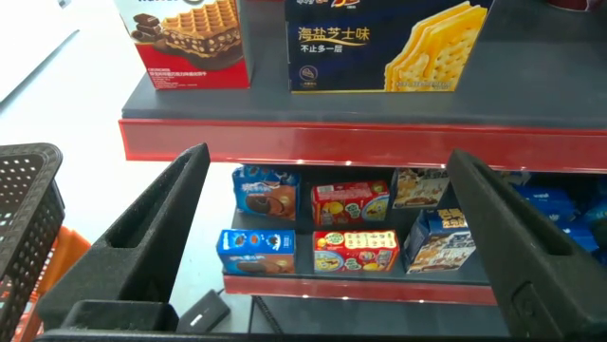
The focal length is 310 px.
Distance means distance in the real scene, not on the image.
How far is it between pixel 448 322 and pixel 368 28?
2.860 ft

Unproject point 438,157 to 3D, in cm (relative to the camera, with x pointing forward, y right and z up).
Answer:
(29.0, 12.2, 1.5)

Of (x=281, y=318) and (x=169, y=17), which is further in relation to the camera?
(x=281, y=318)

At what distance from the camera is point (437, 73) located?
28.8 cm

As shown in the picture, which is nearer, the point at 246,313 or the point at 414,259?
the point at 414,259

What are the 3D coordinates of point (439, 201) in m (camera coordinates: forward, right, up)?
(0.672, 0.284, -0.060)

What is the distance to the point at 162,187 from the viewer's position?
0.328 ft

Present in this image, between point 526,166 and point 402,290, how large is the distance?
0.375 metres

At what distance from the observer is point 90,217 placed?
1.217 meters

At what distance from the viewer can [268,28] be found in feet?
1.237

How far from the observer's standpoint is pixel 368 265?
1.895 feet

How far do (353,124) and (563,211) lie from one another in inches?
19.61

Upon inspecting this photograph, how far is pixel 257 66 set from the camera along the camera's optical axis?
0.328 meters

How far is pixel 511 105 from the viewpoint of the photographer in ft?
0.968

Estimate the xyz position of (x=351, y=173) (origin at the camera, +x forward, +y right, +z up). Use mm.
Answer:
(647, 93, 1)

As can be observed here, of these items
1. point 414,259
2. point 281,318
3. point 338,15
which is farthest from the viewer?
point 281,318

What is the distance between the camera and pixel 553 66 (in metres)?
0.338

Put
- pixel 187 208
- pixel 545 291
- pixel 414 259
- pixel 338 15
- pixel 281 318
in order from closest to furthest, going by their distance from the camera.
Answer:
pixel 545 291, pixel 187 208, pixel 338 15, pixel 414 259, pixel 281 318

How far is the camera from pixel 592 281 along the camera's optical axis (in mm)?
72

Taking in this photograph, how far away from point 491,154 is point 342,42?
0.168 meters

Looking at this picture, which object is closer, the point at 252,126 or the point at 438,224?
the point at 252,126

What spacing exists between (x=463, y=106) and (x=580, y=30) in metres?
0.243

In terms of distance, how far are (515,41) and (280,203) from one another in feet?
1.450
